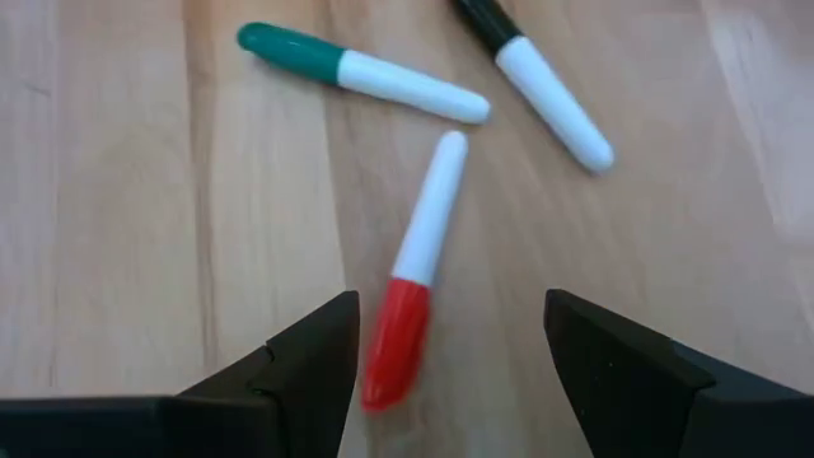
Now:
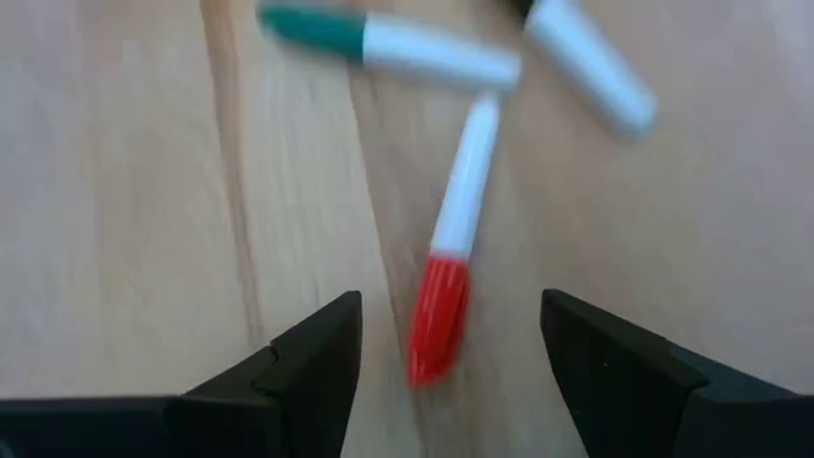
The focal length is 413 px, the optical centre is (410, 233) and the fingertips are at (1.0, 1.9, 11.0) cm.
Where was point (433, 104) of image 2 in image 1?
[404, 130]
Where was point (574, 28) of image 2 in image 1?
[542, 68]
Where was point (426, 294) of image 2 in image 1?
[385, 317]
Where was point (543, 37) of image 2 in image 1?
[513, 72]
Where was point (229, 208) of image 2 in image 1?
[194, 217]
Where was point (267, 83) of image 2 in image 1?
[243, 99]
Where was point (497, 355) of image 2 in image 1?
[455, 384]
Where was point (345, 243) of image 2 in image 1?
[308, 260]
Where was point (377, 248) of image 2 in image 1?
[340, 266]
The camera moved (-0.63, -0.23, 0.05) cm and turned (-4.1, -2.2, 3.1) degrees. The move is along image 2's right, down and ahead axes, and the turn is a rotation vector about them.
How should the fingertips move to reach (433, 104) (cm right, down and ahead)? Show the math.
Same point in image 1: (404, 130)
Lens distortion: small
With the camera's turn undone = (404, 130) rotated by (4.1, 2.2, -3.1) degrees = (413, 98)
Parallax in x = 413 − 433 = -20 px
Pixels from centre = 413 − 410 = 3 px
Depth = (focal length × move right − pixels from centre × move ahead) ÷ parallax = (413 × (-0.63) − 3 × 0.05) ÷ (-20) = (-260.19 − 0.15) ÷ (-20) = -260.34 ÷ (-20) = 13.0 cm
Right of the camera = (x − centre x) × depth ÷ focal length = (433 − 410) × 13.0 ÷ 413 = 0.7 cm
Down from the camera = (y − centre y) × depth ÷ focal length = (104 − 233) × 13.0 ÷ 413 = -4.1 cm
From the fingertips = (right, down, depth) − fingertips = (0.7, -4.1, 13.0) − (1.0, 1.9, 11.0) = (-0.3, -6.0, 2.0) cm
If I closed now, would that point be between the fingertips? no
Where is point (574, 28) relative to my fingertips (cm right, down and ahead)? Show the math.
Same point in image 1: (542, 68)
Lens distortion: small
With the camera's turn undone = (542, 68) rotated by (4.1, 2.2, -3.1) degrees = (554, 22)
Parallax in x = 554 − 574 = -20 px
Pixels from centre = 554 − 410 = 144 px
Depth = (focal length × move right − pixels from centre × move ahead) ÷ parallax = (413 × (-0.63) − 144 × 0.05) ÷ (-20) = (-260.19 − 7.2) ÷ (-20) = -267.39 ÷ (-20) = 13.4 cm
Right of the camera = (x − centre x) × depth ÷ focal length = (574 − 410) × 13.4 ÷ 413 = 5.3 cm
Down from the camera = (y − centre y) × depth ÷ focal length = (28 − 233) × 13.4 ÷ 413 = -6.7 cm
From the fingertips = (right, down, depth) − fingertips = (5.3, -6.7, 13.4) − (1.0, 1.9, 11.0) = (4.3, -8.6, 2.4) cm
If I closed now, would that point be between the fingertips? no
